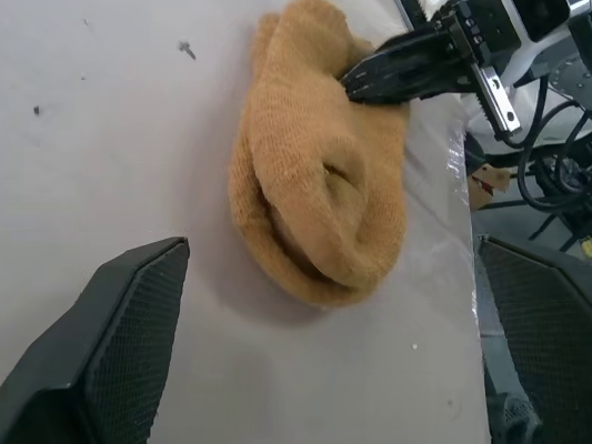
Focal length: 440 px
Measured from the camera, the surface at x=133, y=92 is 14.1 cm away.
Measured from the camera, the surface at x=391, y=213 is 16.3 cm away.
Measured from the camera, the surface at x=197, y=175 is 14.0 cm away.
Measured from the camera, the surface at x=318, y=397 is 12.7 cm away.
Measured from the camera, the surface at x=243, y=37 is 20.4 cm away.
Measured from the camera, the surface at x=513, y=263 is 8.7 cm away.
